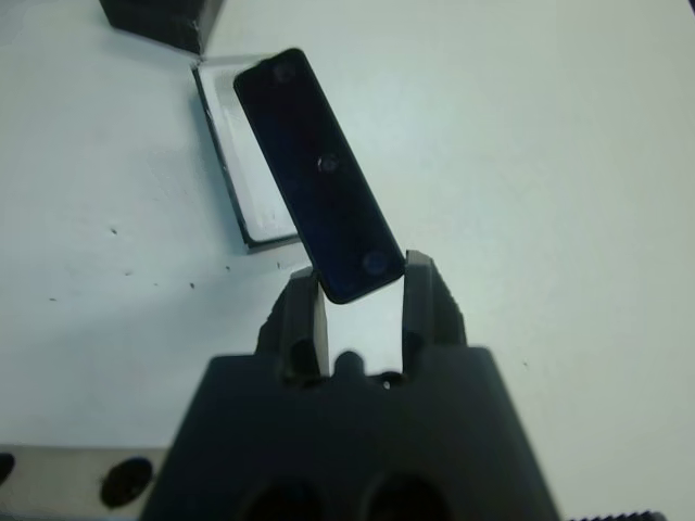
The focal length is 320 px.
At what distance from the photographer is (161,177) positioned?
18.0cm

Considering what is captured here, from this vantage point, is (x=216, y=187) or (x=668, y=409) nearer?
(x=216, y=187)

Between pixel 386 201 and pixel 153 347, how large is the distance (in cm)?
16.2

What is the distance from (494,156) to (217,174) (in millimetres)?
201

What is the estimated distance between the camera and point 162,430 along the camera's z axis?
0.546ft

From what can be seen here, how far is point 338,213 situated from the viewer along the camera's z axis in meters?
0.104

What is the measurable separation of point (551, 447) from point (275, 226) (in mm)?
255

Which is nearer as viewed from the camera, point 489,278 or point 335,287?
point 335,287

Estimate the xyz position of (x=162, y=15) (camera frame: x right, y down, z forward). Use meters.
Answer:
(-0.107, -0.143, 0.171)

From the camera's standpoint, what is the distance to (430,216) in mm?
228

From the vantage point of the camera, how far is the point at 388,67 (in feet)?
0.754

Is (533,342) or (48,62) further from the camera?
(533,342)

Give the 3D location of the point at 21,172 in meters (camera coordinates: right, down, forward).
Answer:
(-0.174, -0.055, 0.160)

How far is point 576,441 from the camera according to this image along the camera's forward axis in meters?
0.250

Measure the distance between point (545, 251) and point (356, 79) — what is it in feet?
0.632

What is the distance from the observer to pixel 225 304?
0.182m

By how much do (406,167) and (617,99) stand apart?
25.0 centimetres

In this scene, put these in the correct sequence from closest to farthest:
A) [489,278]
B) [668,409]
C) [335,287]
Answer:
[335,287] → [489,278] → [668,409]

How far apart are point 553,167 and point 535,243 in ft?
0.230

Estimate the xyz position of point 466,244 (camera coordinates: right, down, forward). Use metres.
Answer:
(0.079, -0.025, 0.235)

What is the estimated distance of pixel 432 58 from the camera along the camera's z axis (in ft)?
0.796

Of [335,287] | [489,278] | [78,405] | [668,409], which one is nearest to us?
[335,287]

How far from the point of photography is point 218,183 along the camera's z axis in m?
0.189
